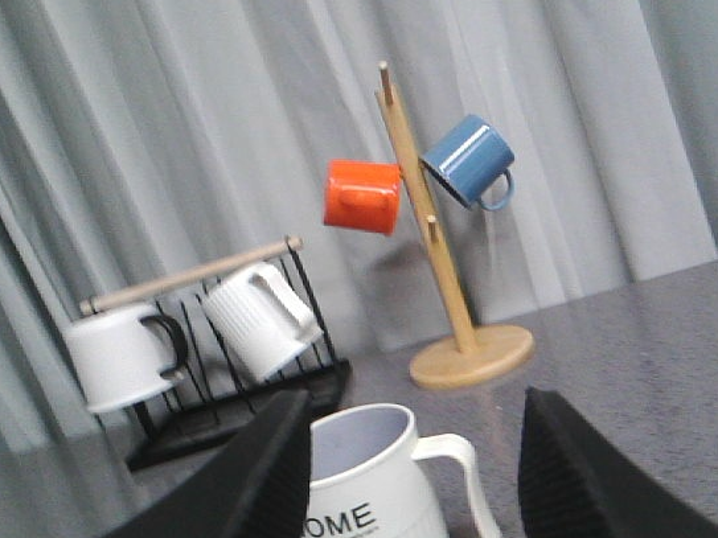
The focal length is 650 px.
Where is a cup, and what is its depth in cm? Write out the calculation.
Pixel: (472, 156)
Endpoints: (449, 194), (505, 143)
Apparent size = √((505 − 449)² + (194 − 143)²) = 76 px
True size ≈ 7.6 cm
Depth = focal length × true size / apparent size = 650 × 7.6 / 76 = 65.0 cm
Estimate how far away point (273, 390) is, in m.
0.78
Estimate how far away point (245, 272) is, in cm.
64.9
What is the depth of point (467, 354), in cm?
68.1
